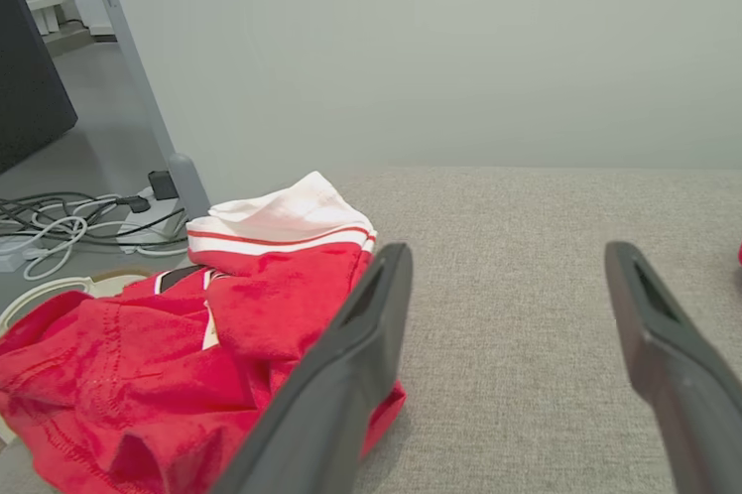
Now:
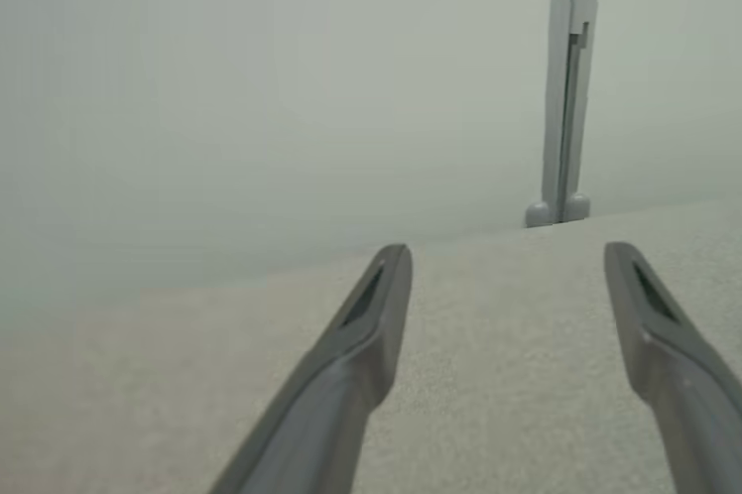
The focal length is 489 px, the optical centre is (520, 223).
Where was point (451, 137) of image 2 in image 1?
[707, 82]
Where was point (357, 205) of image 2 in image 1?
[605, 136]
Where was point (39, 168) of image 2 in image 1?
[377, 65]
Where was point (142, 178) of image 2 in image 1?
[446, 84]
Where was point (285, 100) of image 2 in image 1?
[569, 30]
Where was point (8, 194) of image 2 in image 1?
[352, 83]
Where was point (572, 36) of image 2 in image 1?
out of view
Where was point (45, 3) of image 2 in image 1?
out of view
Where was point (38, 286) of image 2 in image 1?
[354, 159]
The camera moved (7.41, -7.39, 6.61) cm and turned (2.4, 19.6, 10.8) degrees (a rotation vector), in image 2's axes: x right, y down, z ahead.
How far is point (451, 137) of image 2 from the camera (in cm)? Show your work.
In image 1: (707, 82)
Lens distortion: small
Without the rotation = (707, 82) rotated by (-2.4, -19.6, -10.8) degrees = (506, 96)
Disparity in x = 506 - 451 = 55 px
Pixels from centre = 506 - 520 = -14 px
Depth = (focal length * move right - pixels from centre * move ahead) / disparity = (489 * 7.41 - (-14) * 6.61) / 55 = (3623.49 - (-92.54)) / 55 = 3716.03 / 55 = 67.6 cm
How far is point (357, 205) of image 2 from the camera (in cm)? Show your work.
In image 1: (605, 136)
Lens distortion: small
Without the rotation = (605, 136) rotated by (-2.4, -19.6, -10.8) degrees = (421, 158)
Disparity in x = 421 - 357 = 64 px
Pixels from centre = 421 - 520 = -99 px
Depth = (focal length * move right - pixels from centre * move ahead) / disparity = (489 * 7.41 - (-99) * 6.61) / 64 = (3623.49 - (-654.39)) / 64 = 4277.88 / 64 = 66.8 cm
